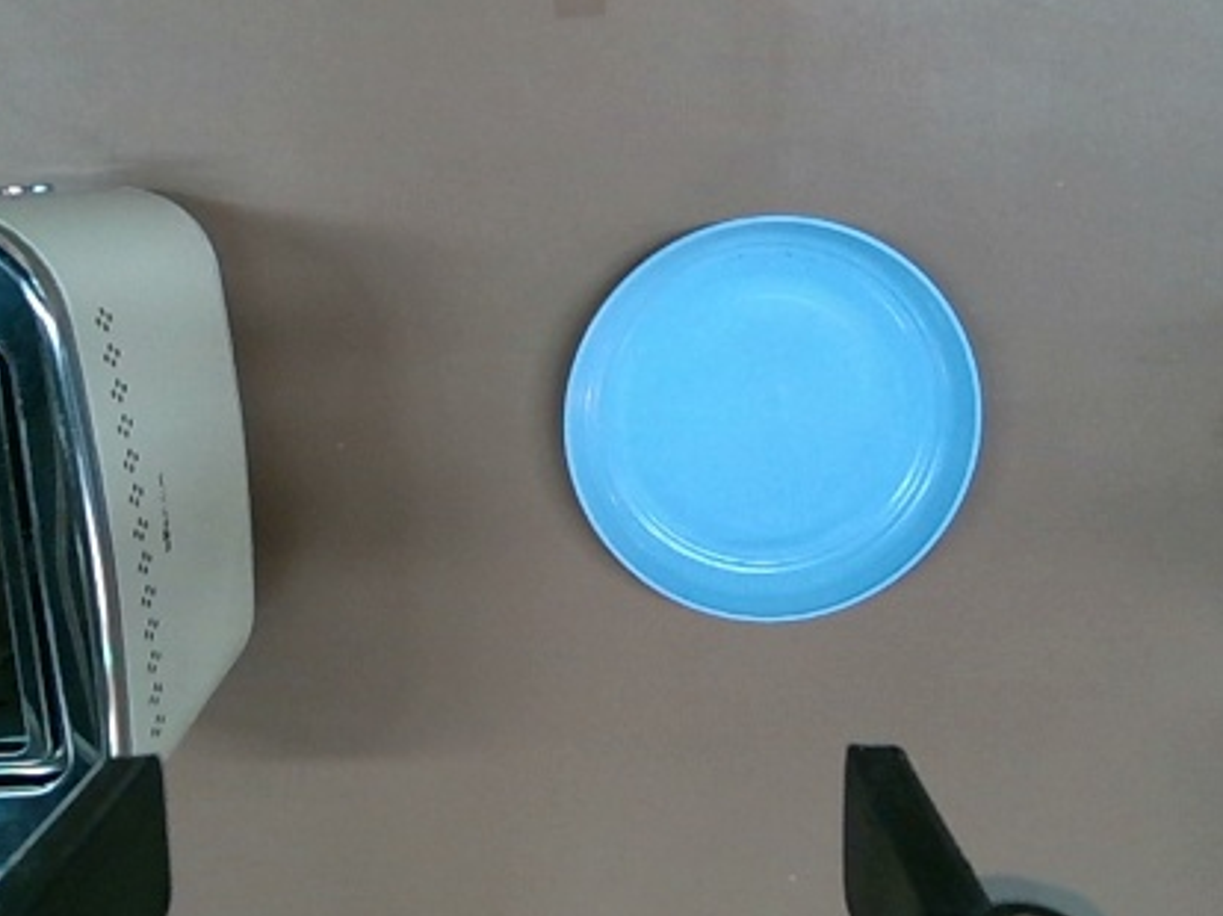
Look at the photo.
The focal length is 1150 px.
Q: Would you mind estimating how wide the blue plate near 775,397 is?
A: About 19.9cm.
Q: depth from camera for the toaster near 16,353
A: Roughly 37.8cm.
